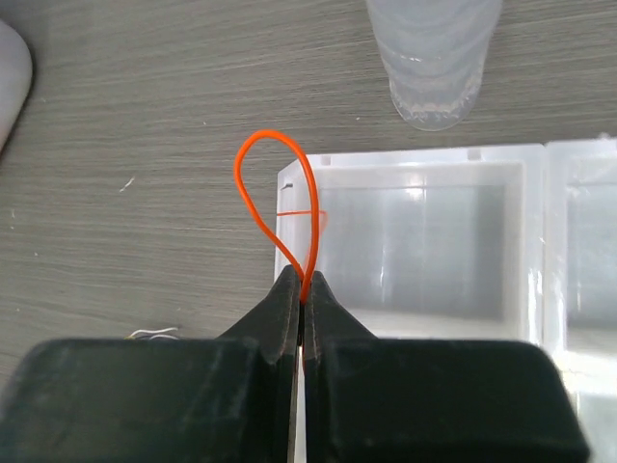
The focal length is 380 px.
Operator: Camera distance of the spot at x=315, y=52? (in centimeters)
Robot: About 33.5 centimetres from the camera.
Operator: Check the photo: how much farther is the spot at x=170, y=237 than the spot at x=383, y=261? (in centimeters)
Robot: Around 7.7 centimetres deeper.
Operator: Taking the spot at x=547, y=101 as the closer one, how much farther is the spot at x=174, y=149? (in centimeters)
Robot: The spot at x=174, y=149 is farther by 11.3 centimetres.
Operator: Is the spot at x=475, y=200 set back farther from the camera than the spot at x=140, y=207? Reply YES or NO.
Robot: NO.
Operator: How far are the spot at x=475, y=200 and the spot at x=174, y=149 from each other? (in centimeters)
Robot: That's roughly 28.8 centimetres.
